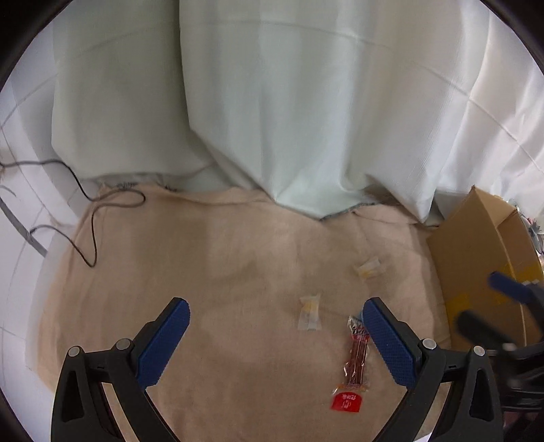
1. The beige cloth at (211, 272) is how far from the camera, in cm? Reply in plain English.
Along the camera's viewing axis, the beige cloth at (211, 272) is 28.9 cm out.
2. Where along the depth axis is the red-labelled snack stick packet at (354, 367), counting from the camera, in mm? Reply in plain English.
In this image, the depth of the red-labelled snack stick packet at (354, 367) is roughly 224 mm.
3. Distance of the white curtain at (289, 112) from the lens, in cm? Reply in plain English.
In this image, the depth of the white curtain at (289, 112) is roughly 24.6 cm.
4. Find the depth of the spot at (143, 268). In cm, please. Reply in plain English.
The range from the camera to the spot at (143, 268) is 28.1 cm.
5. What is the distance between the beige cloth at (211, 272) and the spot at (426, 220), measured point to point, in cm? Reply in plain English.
Straight-line distance, the beige cloth at (211, 272) to the spot at (426, 220): 42.2 cm.
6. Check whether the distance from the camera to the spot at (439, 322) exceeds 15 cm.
yes
